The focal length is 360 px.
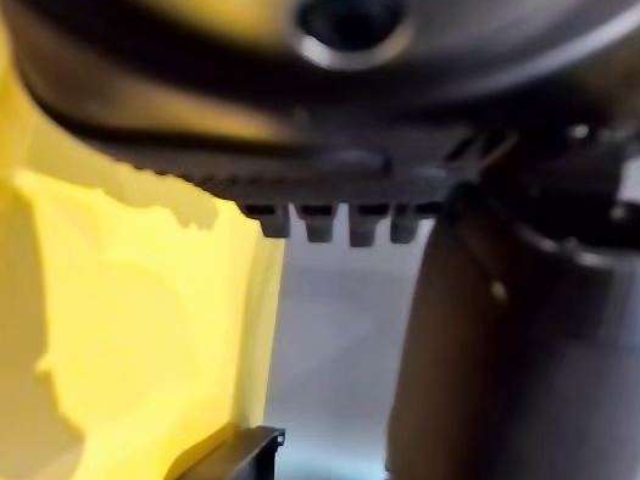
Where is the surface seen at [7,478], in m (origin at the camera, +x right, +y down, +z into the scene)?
(-0.097, 0.074, 0.112)

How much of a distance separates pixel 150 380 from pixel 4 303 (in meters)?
0.109

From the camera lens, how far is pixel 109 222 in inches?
6.28

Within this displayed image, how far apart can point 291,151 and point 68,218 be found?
0.120 m

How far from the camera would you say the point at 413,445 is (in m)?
0.068

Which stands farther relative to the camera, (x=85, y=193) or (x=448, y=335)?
(x=85, y=193)

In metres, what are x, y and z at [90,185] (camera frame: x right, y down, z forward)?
(-0.087, -0.020, 0.148)

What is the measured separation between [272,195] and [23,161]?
3.69 inches

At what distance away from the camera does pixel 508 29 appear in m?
0.040

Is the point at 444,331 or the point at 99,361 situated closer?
the point at 444,331

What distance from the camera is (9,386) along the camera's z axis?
0.115 metres

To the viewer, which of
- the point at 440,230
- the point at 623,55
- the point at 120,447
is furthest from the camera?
the point at 120,447

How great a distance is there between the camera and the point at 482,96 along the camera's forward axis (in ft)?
0.143

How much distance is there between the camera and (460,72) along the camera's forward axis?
43 millimetres

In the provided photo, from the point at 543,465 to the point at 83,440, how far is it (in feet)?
0.562

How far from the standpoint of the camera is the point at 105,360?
160 mm

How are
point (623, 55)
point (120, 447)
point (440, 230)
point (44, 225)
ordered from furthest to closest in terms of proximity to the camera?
1. point (120, 447)
2. point (44, 225)
3. point (440, 230)
4. point (623, 55)

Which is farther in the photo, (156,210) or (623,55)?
(156,210)

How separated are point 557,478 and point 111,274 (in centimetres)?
16.9

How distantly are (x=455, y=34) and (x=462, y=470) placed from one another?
63 millimetres

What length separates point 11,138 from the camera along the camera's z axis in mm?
114

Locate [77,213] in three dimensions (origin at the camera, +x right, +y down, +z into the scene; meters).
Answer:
(-0.088, -0.009, 0.142)

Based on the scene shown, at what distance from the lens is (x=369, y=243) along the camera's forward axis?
0.118 m
